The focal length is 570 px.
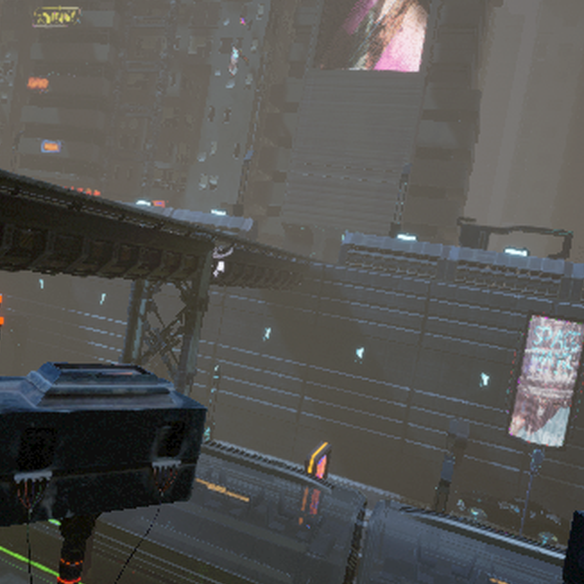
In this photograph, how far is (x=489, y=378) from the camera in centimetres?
3170

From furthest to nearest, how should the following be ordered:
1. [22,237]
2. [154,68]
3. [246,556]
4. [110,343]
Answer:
[154,68], [110,343], [246,556], [22,237]

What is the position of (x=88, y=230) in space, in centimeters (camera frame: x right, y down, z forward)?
(-524, -160, 1417)

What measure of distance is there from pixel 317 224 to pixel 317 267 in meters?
12.2

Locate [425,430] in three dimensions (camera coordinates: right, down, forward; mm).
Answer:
(7084, 7542, 32363)

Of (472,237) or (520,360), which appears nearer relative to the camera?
(520,360)

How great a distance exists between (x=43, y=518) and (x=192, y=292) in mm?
15950

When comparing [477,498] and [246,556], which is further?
[477,498]

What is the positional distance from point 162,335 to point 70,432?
16374 millimetres

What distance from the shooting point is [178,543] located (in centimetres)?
1919

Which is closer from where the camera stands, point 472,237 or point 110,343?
point 472,237

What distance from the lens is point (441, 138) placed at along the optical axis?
46144 millimetres

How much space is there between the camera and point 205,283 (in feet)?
73.5

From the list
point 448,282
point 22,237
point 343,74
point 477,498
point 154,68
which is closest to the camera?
point 22,237

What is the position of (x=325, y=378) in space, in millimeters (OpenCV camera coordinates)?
(1767, 5042, 33941)

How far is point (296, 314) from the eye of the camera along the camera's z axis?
34.5 metres

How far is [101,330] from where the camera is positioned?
38.6 metres

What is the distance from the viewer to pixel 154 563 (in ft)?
57.5

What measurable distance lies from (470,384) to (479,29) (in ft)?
97.5

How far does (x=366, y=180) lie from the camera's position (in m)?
44.8

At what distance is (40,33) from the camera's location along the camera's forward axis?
172 ft

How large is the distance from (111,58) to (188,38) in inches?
285

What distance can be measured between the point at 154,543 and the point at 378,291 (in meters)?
19.8
